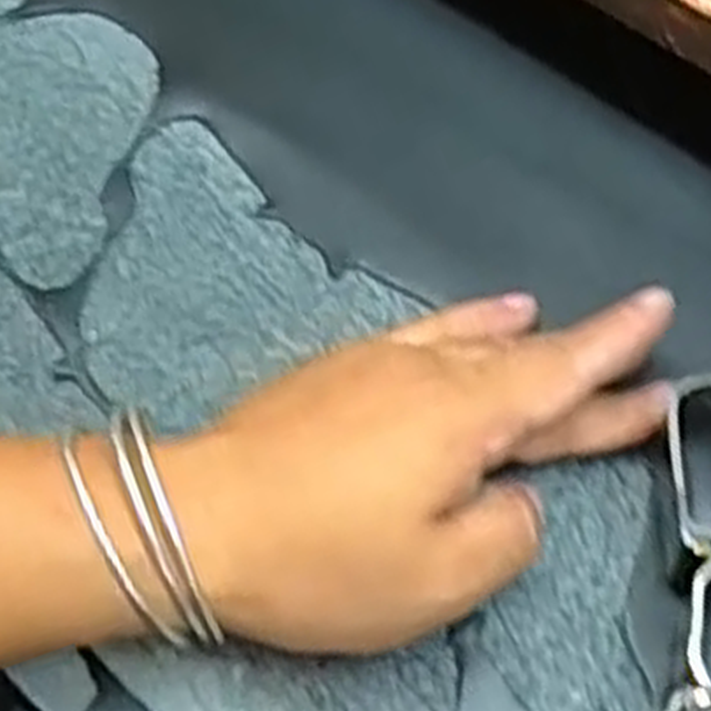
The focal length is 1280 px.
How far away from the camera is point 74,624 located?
1.027 ft

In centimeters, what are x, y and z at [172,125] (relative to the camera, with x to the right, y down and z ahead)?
(-6.3, -8.0, 44.2)

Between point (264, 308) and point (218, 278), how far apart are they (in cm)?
1.9

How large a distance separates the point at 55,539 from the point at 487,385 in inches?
4.33

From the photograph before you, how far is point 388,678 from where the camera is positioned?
353 millimetres

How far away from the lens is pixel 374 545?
31.0cm

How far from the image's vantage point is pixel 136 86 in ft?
1.480

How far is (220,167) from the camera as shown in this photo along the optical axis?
1.421ft

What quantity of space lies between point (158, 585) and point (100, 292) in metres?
0.125

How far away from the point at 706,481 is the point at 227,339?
151mm

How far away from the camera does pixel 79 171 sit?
0.434 meters

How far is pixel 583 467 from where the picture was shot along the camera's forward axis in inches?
14.81

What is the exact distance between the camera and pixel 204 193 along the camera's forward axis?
1.409 feet

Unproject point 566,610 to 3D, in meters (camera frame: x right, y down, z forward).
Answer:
(0.059, 0.070, 0.359)

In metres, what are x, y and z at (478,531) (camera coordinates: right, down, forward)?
(0.031, 0.044, 0.327)

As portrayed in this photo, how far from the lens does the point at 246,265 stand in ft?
1.361

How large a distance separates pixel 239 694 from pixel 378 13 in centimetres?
24.1
